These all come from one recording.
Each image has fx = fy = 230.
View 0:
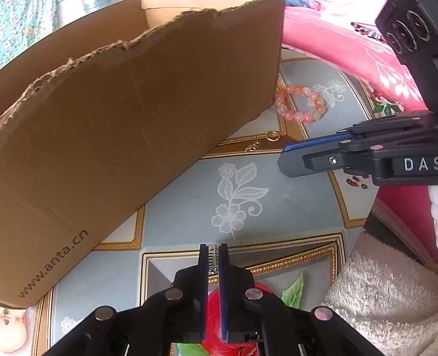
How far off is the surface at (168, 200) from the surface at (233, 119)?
0.084m
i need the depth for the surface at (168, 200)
0.157m
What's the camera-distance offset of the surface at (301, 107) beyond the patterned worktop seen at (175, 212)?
0.059m
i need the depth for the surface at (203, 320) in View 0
0.067m
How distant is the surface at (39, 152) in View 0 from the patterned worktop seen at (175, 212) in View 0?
0.098m
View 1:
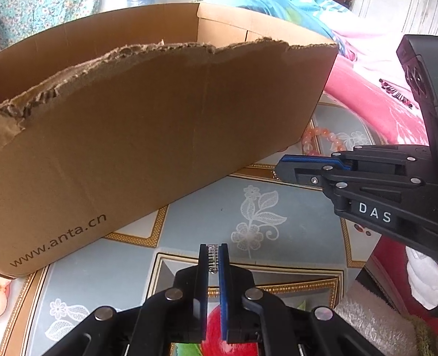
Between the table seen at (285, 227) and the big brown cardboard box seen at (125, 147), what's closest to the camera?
the big brown cardboard box
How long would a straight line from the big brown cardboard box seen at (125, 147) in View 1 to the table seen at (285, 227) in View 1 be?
0.123m
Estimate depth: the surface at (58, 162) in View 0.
0.084m
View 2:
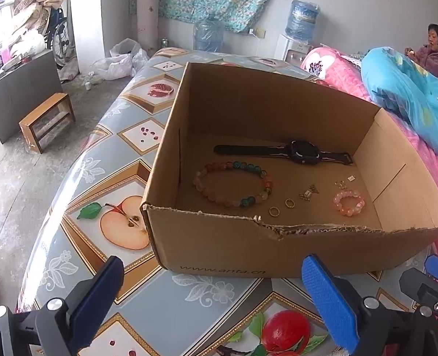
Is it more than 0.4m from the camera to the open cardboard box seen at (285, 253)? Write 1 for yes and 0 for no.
0
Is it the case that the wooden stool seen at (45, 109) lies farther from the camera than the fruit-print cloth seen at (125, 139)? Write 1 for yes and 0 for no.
1
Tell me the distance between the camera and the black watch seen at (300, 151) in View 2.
0.319m
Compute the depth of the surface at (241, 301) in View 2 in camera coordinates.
0.188m
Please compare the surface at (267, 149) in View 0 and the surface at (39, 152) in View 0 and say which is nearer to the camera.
the surface at (39, 152) in View 0
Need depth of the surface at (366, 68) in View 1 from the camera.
0.444m
